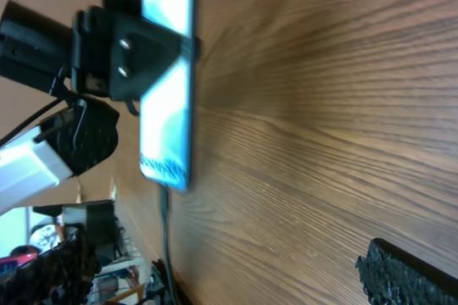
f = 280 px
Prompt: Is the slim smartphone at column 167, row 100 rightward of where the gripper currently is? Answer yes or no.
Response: No.

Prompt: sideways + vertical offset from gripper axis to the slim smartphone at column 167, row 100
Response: Left: 4.6 centimetres / up: 2.5 centimetres.

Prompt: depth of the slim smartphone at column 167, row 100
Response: 18.6 centimetres.

